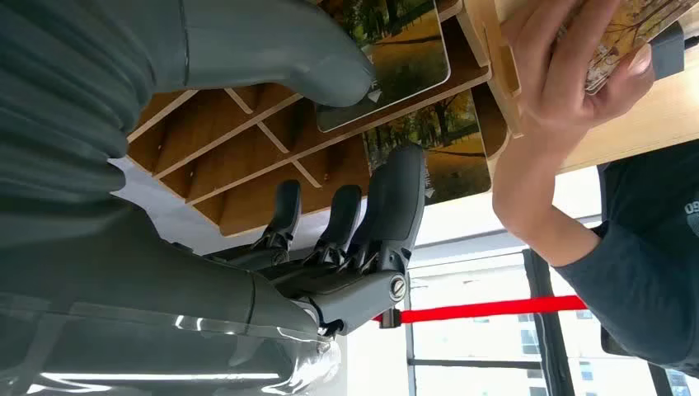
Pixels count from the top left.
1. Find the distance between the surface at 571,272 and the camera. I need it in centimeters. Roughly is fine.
46 cm.
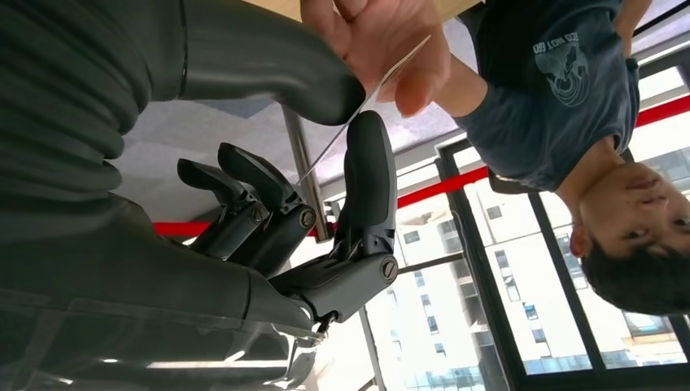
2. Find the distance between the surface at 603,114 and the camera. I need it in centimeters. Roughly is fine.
57 cm.
